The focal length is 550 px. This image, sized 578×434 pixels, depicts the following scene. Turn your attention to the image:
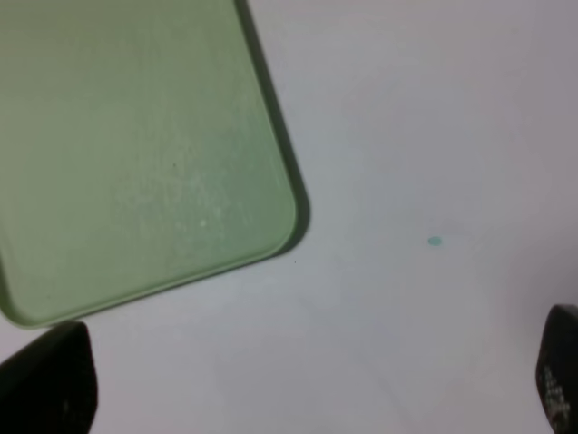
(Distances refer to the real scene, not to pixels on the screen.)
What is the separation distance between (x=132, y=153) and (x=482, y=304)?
0.278m

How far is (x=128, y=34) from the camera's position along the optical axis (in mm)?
430

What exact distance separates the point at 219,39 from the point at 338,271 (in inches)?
7.56

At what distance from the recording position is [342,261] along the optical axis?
1.275 feet

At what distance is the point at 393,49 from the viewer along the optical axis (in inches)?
14.87

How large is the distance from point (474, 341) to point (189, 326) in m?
0.205

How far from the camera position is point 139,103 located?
0.428 meters

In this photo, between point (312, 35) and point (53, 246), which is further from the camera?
point (53, 246)

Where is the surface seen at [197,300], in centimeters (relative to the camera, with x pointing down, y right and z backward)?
(6.3, -7.0, -42.0)

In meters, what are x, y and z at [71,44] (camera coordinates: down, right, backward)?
(-0.137, -0.174, -0.444)

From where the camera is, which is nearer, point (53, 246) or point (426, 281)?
point (426, 281)

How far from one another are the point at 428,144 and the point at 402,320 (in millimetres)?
120

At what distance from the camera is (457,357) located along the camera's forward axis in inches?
14.50

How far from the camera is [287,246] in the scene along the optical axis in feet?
1.310

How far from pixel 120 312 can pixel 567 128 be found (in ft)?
1.134

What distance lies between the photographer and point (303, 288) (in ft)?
1.301

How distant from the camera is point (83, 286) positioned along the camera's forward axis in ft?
1.455

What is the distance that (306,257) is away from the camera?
0.396m

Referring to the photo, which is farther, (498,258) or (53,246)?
(53,246)

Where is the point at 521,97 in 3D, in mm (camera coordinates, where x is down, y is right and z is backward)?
(-76, 148, -356)
